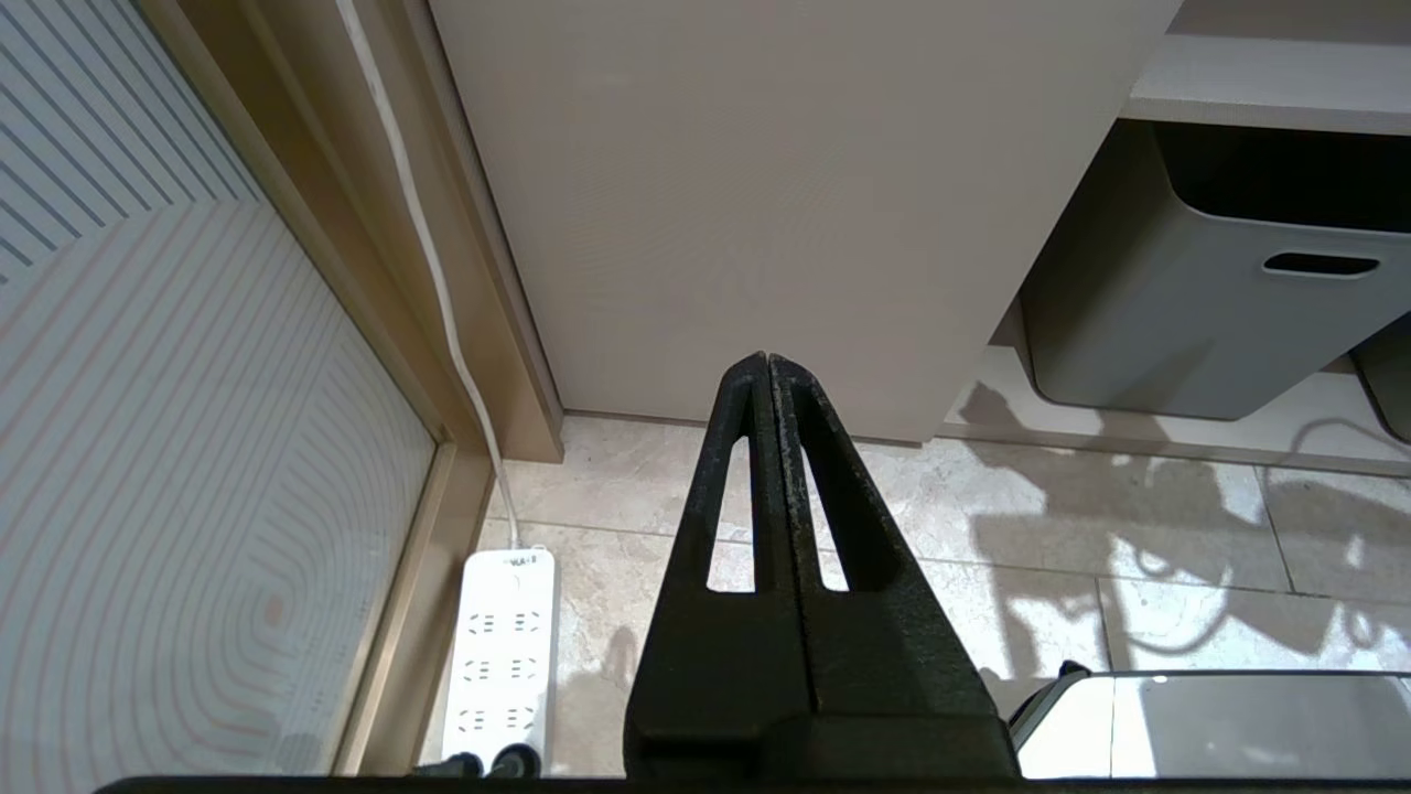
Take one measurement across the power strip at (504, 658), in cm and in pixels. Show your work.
True size ~ 9.5 cm
Endpoints: (452, 655), (553, 662)
Size in pixels = sqrt((553 - 452)**2 + (662 - 655)**2) = 101 px
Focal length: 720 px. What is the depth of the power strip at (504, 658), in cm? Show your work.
Depth = focal length * true size / size in pixels = 720 * 9.5 / 101 = 67.7 cm
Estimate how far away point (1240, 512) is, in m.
0.771
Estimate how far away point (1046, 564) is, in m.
0.744
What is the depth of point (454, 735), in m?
0.637
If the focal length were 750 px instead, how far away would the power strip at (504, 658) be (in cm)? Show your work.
Depth = focal length * true size / size in pixels = 750 * 9.5 / 101 = 70.5 cm
